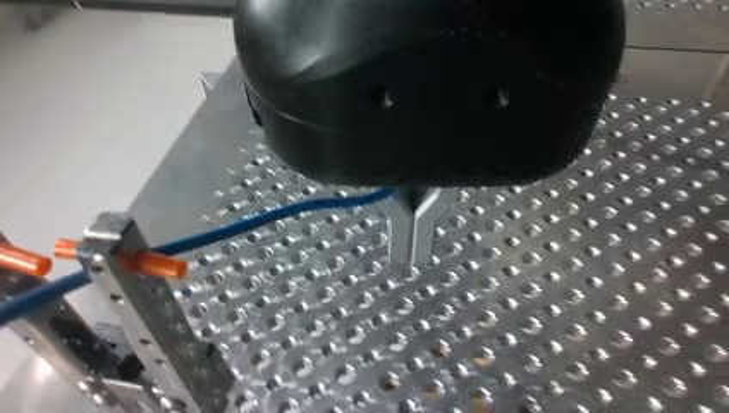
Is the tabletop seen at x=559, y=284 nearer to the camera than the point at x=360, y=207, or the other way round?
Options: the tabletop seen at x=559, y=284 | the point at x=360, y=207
the tabletop seen at x=559, y=284

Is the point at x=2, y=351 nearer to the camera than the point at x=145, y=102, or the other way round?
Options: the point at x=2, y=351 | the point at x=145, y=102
the point at x=2, y=351

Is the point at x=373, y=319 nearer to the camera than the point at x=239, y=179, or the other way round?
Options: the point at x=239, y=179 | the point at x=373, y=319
the point at x=373, y=319

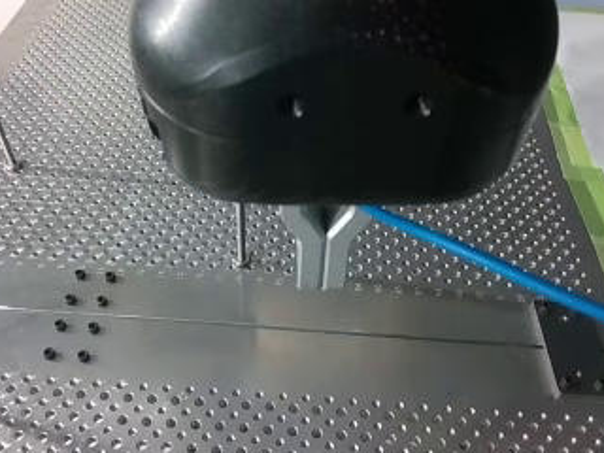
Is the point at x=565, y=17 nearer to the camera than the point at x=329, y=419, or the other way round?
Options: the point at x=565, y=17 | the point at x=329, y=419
the point at x=329, y=419

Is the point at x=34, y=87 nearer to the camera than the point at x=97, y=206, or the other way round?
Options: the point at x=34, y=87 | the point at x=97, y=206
the point at x=97, y=206

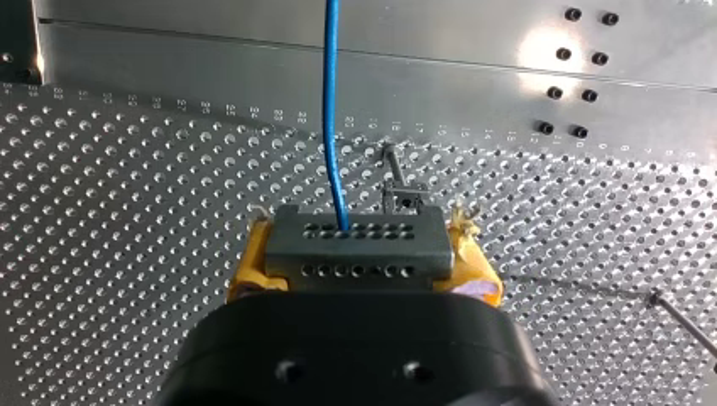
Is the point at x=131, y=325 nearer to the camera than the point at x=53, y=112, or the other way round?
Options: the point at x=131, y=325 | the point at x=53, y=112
the point at x=53, y=112

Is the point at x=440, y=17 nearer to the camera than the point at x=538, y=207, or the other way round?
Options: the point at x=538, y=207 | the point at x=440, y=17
the point at x=440, y=17

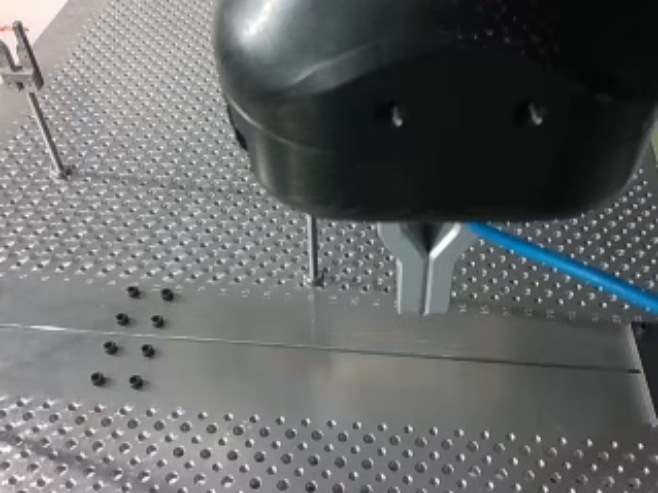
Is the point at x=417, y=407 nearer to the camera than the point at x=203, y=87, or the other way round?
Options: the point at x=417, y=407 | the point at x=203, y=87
the point at x=417, y=407

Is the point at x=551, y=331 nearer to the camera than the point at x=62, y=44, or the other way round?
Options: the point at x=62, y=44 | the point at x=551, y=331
the point at x=551, y=331

